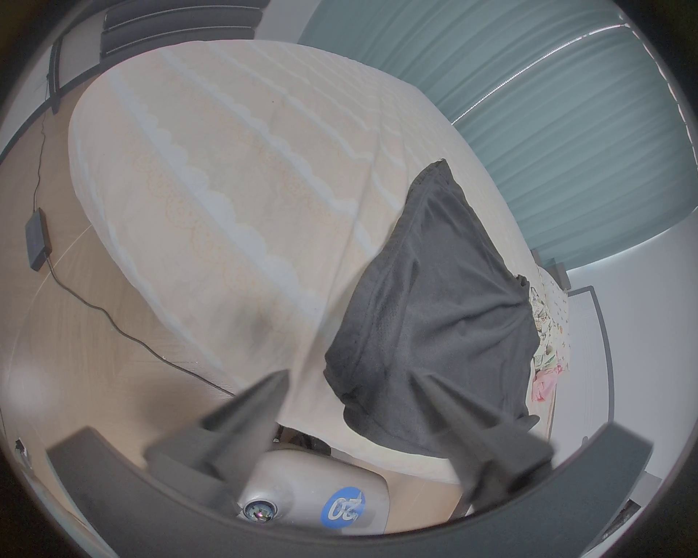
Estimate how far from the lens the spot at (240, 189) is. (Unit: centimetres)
10.9 cm
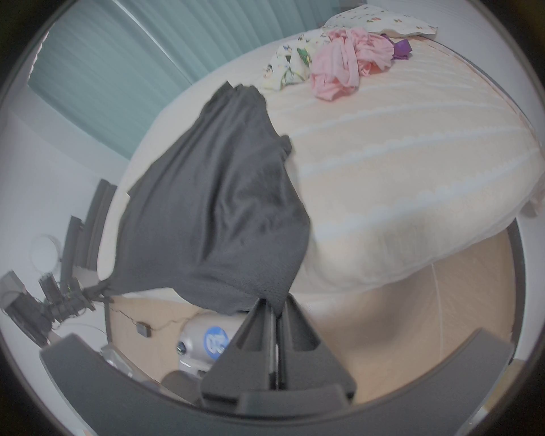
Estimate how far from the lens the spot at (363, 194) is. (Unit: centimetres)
13.9 cm
